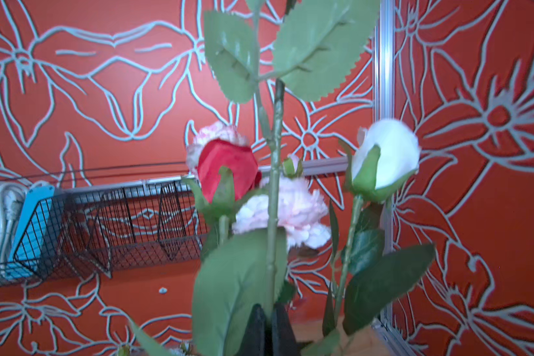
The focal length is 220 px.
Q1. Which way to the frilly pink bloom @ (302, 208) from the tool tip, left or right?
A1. right

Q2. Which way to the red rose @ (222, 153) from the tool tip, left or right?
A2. left

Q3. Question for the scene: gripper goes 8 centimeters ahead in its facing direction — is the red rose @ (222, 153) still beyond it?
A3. yes

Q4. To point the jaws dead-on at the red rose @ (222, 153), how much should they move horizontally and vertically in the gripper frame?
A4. 3.4 centimeters left, 3.3 centimeters up

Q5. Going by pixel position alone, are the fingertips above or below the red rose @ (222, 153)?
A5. below

